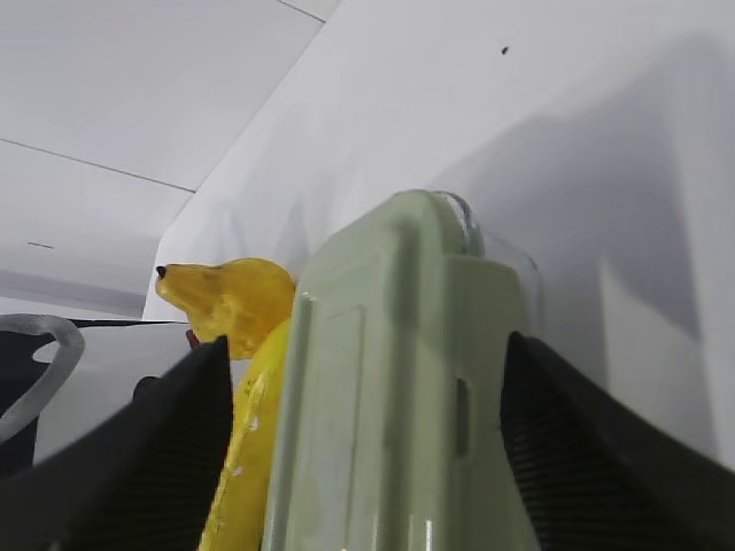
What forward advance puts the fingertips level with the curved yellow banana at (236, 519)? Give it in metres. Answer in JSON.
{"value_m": 0.131}
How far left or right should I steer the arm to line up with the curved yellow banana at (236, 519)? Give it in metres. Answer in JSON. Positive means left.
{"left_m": 0.071}
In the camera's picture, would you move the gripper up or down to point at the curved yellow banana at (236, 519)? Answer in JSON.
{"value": "down"}
